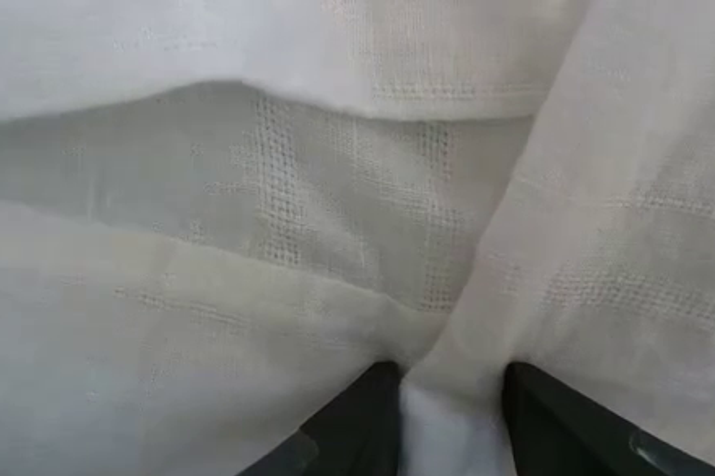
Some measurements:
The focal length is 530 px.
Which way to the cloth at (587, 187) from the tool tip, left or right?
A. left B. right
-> B
